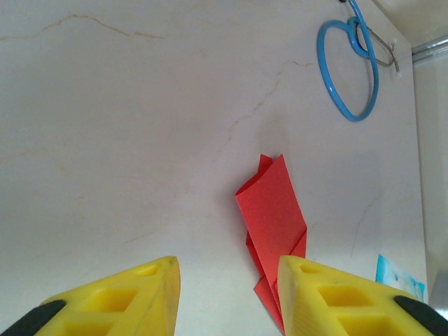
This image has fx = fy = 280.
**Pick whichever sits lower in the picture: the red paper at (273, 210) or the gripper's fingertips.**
the gripper's fingertips

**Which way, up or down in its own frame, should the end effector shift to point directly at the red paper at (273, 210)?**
down

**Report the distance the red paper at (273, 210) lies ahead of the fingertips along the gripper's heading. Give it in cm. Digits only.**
17.7

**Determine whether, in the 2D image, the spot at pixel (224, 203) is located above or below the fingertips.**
above

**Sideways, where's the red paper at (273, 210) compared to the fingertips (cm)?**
right by 5.0

